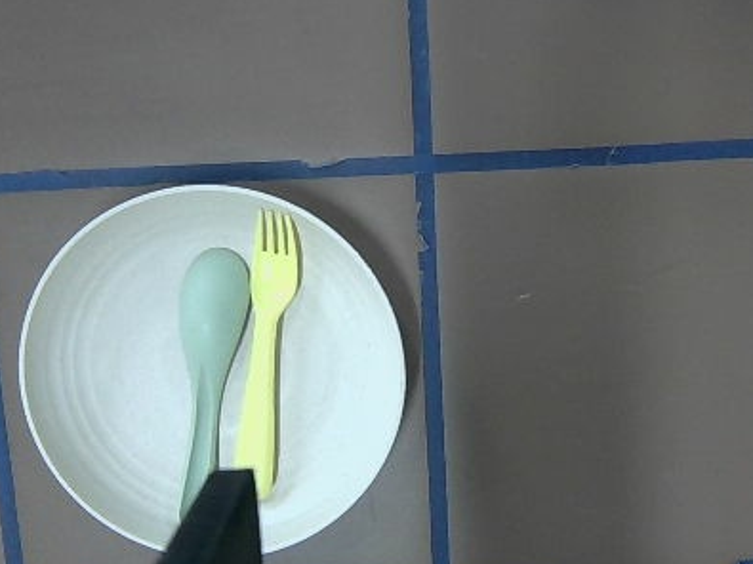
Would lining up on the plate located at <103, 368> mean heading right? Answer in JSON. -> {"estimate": false}
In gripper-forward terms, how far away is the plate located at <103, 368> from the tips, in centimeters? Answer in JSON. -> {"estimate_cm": 30.3}
